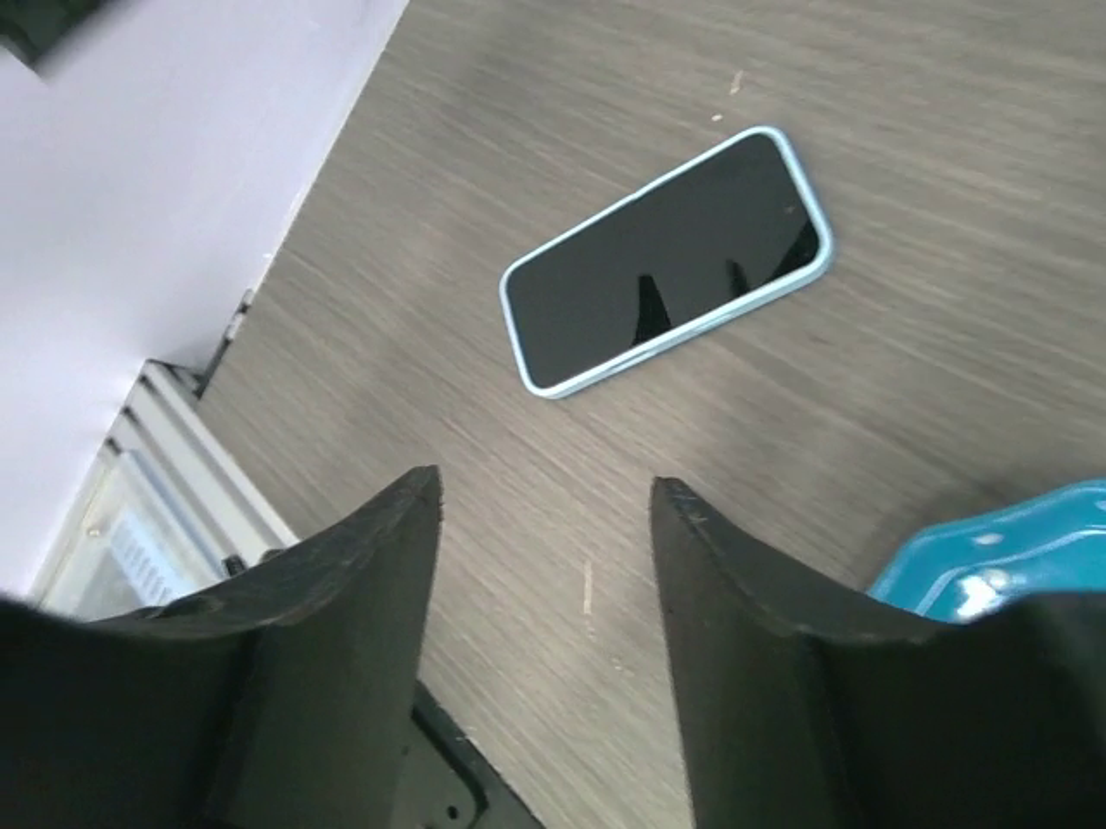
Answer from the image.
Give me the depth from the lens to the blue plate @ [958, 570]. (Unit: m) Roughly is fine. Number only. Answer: 0.23
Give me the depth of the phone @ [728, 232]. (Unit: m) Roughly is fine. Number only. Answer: 0.29
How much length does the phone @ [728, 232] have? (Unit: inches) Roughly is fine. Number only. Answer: 6
